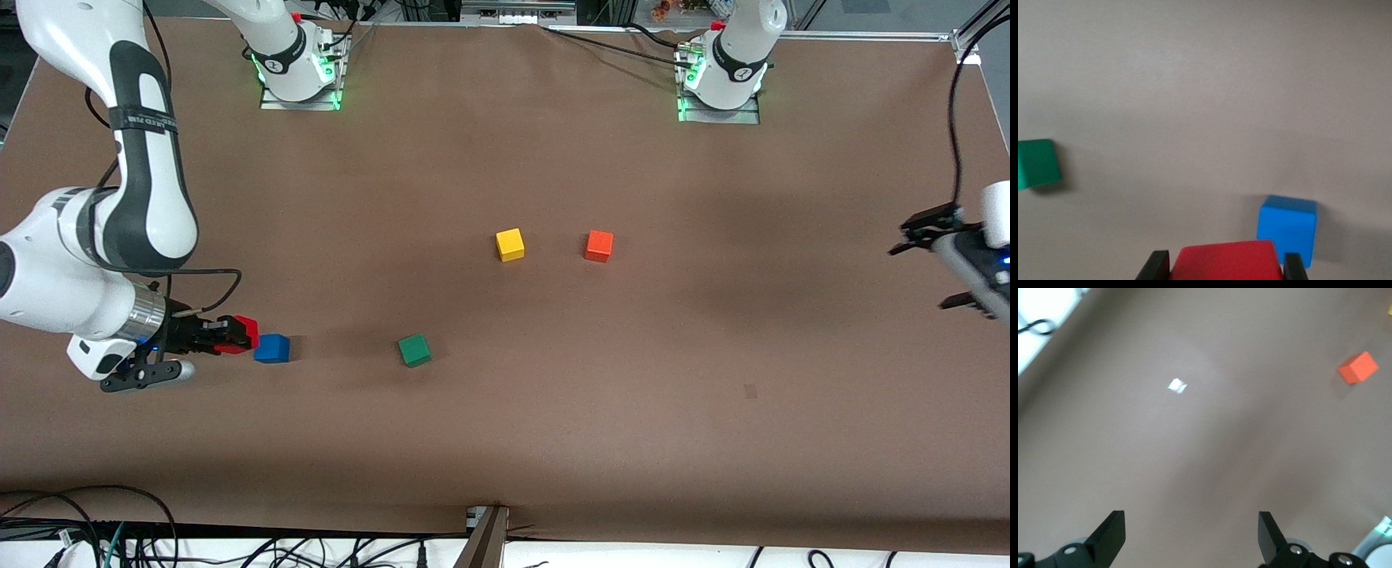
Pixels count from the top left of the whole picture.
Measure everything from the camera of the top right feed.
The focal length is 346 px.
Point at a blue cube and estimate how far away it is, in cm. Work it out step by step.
Location: (1288, 229)
Edge pixels: (1256, 227), (1315, 235)
Size in the image = sqrt((1315 - 1256)**2 + (235 - 227)**2) = 60 px
Actual size ~ 5.1 cm
Depth = focal length * actual size / size in the image = 346 * 5.1 / 60 = 29.4 cm
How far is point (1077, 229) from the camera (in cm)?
38.9
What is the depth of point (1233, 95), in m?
0.343
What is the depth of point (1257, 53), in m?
0.335
